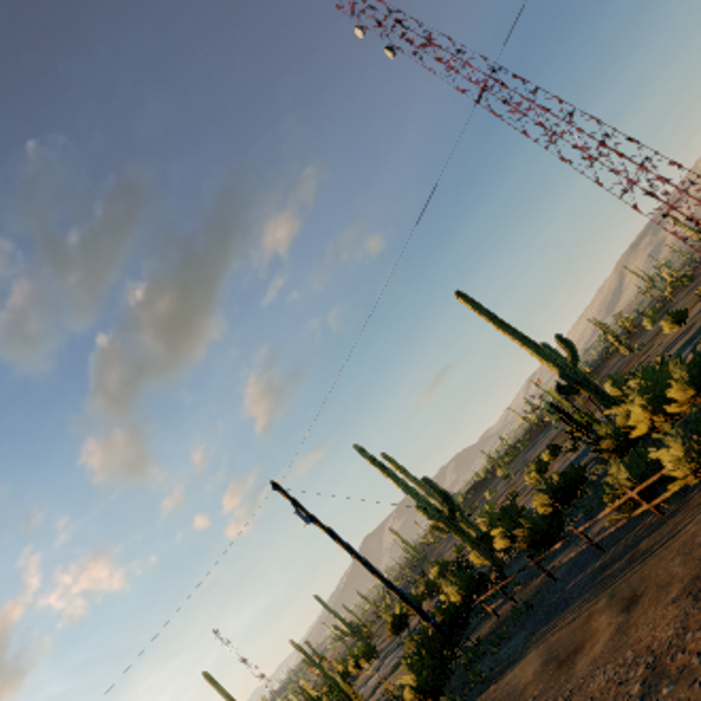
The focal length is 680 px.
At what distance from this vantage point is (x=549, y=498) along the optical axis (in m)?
28.0

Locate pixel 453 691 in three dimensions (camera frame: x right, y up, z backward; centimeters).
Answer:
(302, -1019, -1925)

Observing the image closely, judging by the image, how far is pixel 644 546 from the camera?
15026mm

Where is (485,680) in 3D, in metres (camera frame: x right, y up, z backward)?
(3.43, -8.57, -16.80)

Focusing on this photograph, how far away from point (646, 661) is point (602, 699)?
91 centimetres

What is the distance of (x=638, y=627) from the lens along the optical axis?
11.1m

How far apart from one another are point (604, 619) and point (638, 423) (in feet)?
38.6

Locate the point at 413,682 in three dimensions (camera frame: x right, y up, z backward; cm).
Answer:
(187, -1016, -1960)

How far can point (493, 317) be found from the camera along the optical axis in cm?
2970

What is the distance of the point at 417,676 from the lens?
19666 mm

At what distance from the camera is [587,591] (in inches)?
624

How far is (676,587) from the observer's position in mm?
11180

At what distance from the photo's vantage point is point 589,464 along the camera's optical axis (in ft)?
126

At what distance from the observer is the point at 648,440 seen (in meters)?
25.2

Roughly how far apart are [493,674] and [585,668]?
5.97 metres

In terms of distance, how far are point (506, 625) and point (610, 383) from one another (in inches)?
1835
